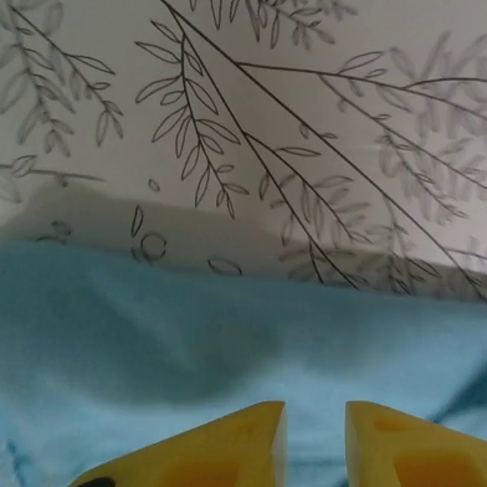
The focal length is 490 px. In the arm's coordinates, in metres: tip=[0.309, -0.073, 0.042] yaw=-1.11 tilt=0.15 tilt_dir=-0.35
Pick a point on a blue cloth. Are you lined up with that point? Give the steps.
Blue cloth: pixel (57, 359)
Spot straight below the gripper: (309, 371)
Error right in the image: about -0.053 m
Error up in the image: about 0.007 m
Image right, in the arm's axes = (cos(yaw), sin(yaw)) = (cos(-1.11), sin(-1.11)) = (0.445, -0.896)
Image up, in the arm's axes = (-sin(yaw), cos(yaw)) = (0.896, 0.445)
Move = error right * image right + error up * image up = -0.053 * (0.445, -0.896) + 0.007 * (0.896, 0.445) = (-0.017, 0.051) m
Target = tip + move = (0.309, -0.073) + (-0.017, 0.051) = (0.292, -0.022) m
Length of the move = sqrt((-0.017)^2 + 0.051^2) = 0.054 m
Lined up (within 0.02 m)? 0.054 >= 0.02, so no
